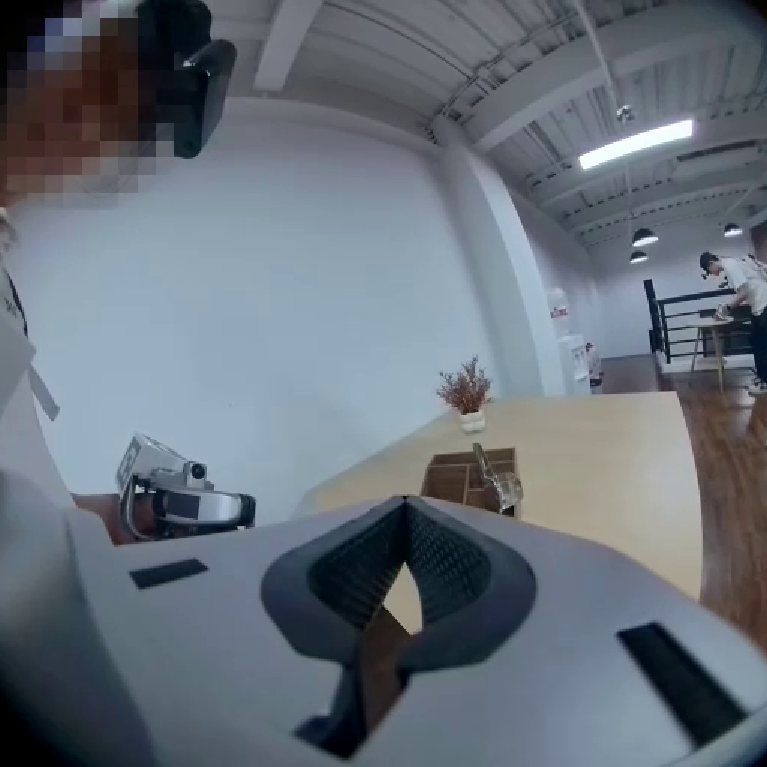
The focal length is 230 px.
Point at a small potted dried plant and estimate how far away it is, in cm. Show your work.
Pixel: (465, 390)
Opposite edges: (452, 406), (491, 384)
Size in pixels = √((491 - 452)² + (406 - 384)²) = 45 px
True size ≈ 16.0 cm
Distance from the camera = focal length × true size / size in pixels = 230 × 16.0 / 45 = 81.8 cm
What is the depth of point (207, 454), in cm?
55.4
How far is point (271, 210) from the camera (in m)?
0.670
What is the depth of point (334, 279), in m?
0.821
